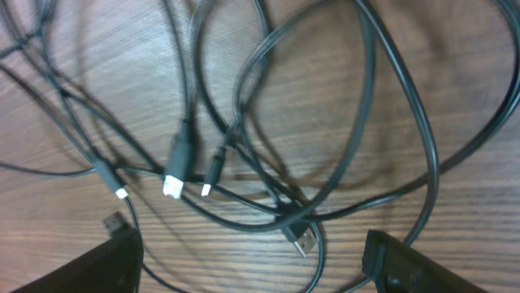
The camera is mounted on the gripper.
- end effector approach offset of the small plug seen at (181,158): 6.3cm
- left or right from the jaws to the small plug seen at (181,158): Left
